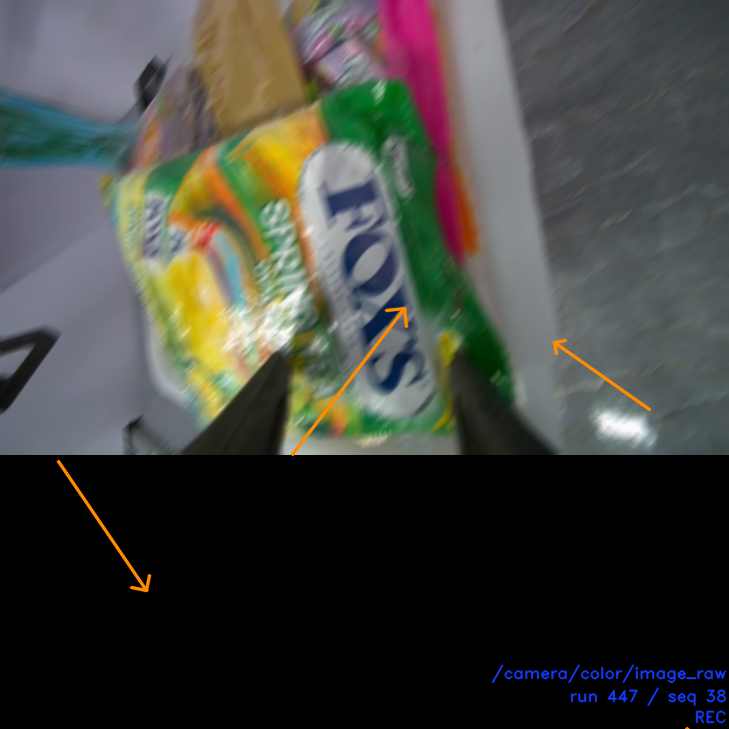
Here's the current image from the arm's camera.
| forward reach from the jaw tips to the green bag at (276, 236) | 2.1 cm |
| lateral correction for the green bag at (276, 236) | left |
